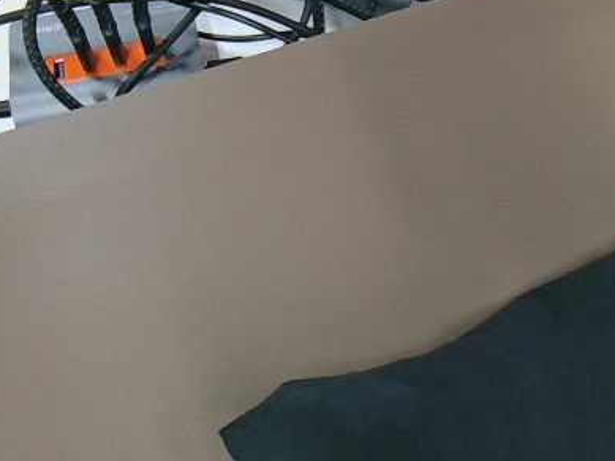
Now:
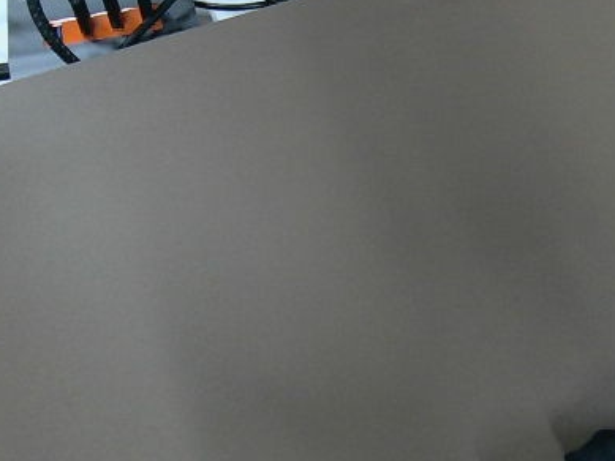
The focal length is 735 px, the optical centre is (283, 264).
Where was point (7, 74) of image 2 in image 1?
[8, 113]
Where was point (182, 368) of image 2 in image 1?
[185, 432]
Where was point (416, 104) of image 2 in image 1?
[426, 153]
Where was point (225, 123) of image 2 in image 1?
[229, 173]
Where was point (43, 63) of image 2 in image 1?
[45, 103]
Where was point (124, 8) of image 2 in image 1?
[126, 43]
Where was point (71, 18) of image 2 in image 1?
[73, 54]
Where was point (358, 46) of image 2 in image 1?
[365, 91]
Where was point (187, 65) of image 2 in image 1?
[190, 112]
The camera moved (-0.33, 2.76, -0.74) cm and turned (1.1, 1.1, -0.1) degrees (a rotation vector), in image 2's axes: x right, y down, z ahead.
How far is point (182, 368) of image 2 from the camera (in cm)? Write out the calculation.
Match in image 1: (185, 432)
Lens distortion: small
With the camera's turn undone = (185, 432) rotated by (-1.1, -1.1, 0.1) degrees = (170, 447)
Disparity in y = 447 - 368 = 79 px
Pixels from centre = 447 - 264 = 183 px
Depth = (focal length × move down - pixels from centre × move ahead) / disparity = (735 × 2.76 - 183 × (-0.74)) / 79 = (2028.6 - (-135.42)) / 79 = 2164.02 / 79 = 27.4 cm
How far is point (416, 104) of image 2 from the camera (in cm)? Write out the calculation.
Match in image 1: (426, 153)
Lens distortion: small
With the camera's turn undone = (426, 153) rotated by (-1.1, -1.1, 0.1) degrees = (411, 168)
Disparity in y = 168 - 104 = 64 px
Pixels from centre = 168 - 264 = -96 px
Depth = (focal length × move down - pixels from centre × move ahead) / disparity = (735 × 2.76 - (-96) × (-0.74)) / 64 = (2028.6 - 71.04) / 64 = 1957.56 / 64 = 30.6 cm
